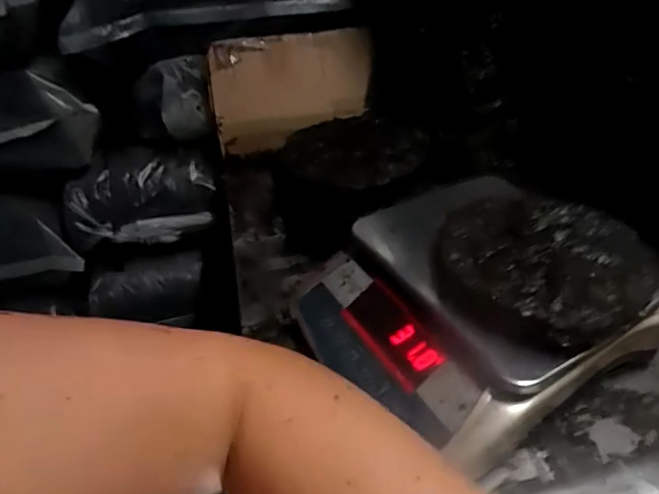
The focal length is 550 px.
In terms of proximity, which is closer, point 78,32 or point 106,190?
point 78,32

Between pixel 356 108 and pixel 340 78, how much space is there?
7.4cm

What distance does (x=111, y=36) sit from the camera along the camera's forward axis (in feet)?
3.047

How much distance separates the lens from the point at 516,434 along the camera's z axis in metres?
0.482

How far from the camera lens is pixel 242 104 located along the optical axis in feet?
3.421

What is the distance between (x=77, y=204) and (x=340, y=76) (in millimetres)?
543

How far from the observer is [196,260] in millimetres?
1128

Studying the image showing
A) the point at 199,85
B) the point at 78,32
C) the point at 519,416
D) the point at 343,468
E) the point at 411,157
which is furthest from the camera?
the point at 199,85

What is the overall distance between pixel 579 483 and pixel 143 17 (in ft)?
2.919

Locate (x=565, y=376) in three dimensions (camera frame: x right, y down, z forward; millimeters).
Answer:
(217, 120, 494)

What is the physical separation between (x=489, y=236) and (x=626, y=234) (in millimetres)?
146

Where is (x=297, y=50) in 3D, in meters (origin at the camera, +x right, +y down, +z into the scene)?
(-0.055, -0.341, 0.960)

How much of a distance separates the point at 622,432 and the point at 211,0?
0.943m

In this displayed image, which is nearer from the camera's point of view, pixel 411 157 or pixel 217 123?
pixel 411 157

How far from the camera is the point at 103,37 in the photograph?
0.922 m

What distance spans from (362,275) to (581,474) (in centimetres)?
29.7

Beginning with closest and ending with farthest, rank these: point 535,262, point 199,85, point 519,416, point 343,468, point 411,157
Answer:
point 343,468 → point 519,416 → point 535,262 → point 411,157 → point 199,85

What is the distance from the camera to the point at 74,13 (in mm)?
861

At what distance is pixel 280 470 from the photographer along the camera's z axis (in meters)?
0.257

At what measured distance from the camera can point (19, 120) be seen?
946mm

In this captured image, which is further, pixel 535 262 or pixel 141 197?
pixel 141 197

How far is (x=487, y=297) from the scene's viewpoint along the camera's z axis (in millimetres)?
492

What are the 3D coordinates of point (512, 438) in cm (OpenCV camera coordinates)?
(16.3, 17.1, 48.2)
